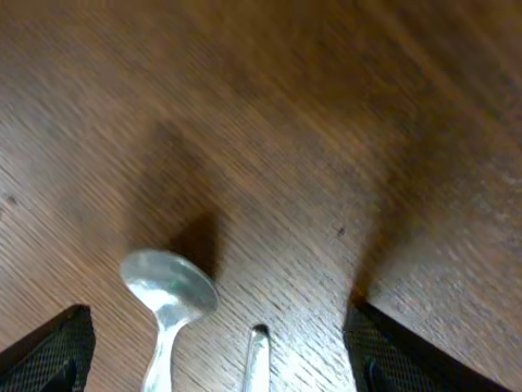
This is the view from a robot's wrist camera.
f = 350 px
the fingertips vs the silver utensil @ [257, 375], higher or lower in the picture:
Higher.
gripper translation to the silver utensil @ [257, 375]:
Right 0.5 inches, then down 1.2 inches, then forward 0.3 inches.
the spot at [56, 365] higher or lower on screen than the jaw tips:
Lower.
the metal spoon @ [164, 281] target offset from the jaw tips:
Left 0.6 inches, then up 0.2 inches, then forward 0.4 inches.
